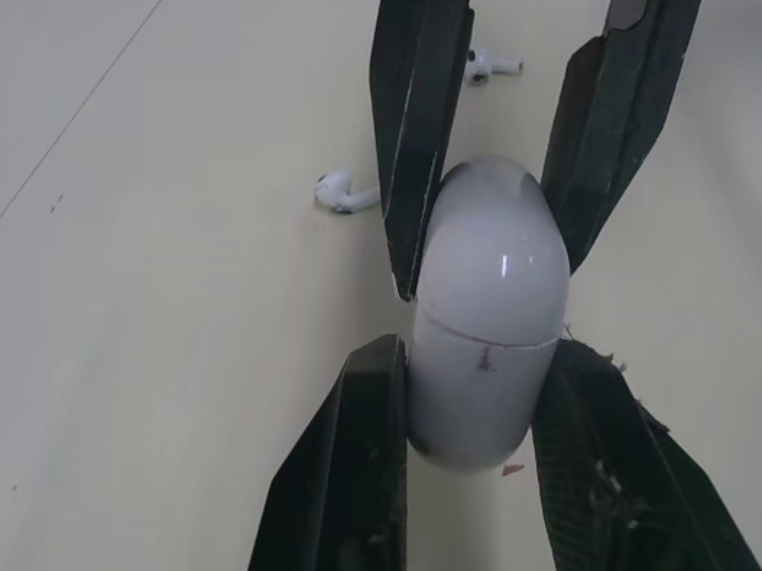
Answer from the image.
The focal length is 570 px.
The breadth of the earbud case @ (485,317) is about two centimetres.
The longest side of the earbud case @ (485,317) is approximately five centimetres.
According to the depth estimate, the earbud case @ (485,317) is seven centimetres from the camera.
